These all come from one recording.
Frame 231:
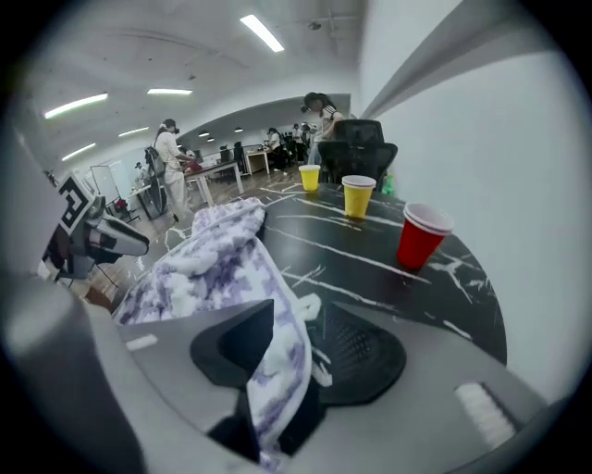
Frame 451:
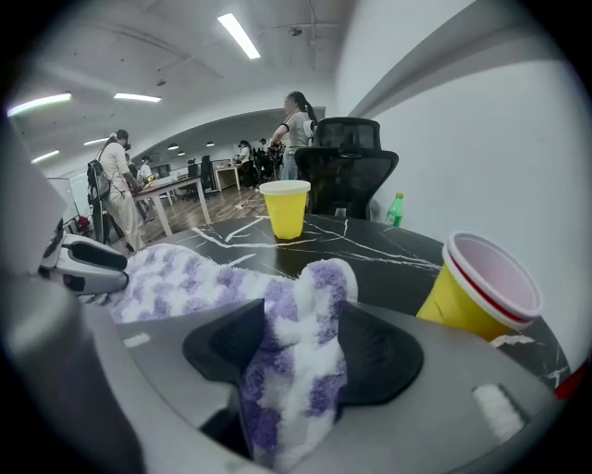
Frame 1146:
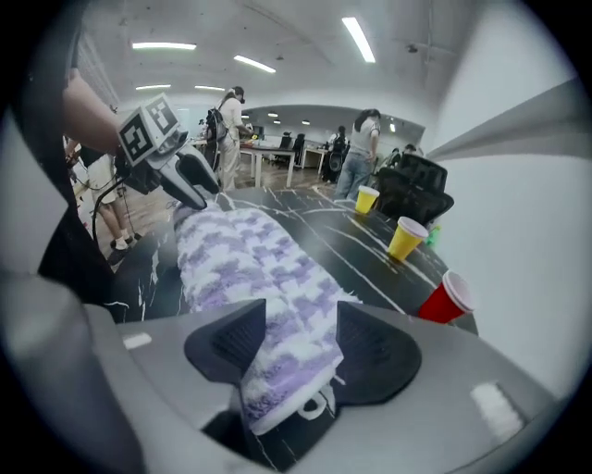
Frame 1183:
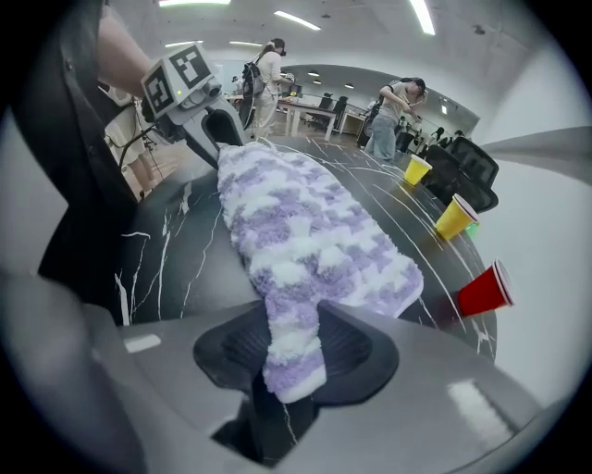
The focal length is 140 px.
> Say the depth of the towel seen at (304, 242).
4.6 inches
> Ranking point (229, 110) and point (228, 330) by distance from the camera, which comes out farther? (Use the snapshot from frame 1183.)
point (229, 110)
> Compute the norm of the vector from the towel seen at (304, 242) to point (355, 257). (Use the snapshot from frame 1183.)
2.6 inches
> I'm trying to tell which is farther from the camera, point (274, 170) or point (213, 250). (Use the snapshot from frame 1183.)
point (274, 170)
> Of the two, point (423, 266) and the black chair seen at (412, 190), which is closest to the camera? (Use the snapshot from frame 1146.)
point (423, 266)
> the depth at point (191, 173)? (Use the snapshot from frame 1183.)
8.4 inches
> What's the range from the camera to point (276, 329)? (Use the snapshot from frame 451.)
3.8 inches
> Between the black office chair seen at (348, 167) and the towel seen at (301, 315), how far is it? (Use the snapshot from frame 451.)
26.7 inches
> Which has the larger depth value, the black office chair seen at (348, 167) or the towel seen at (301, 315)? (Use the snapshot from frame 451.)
the black office chair
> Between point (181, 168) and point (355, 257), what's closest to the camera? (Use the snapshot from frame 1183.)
point (355, 257)
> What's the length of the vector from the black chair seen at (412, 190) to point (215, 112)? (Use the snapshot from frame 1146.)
84.5 inches
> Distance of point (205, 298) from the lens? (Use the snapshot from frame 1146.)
4.2 inches
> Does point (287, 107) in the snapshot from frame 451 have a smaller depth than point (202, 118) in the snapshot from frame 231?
yes
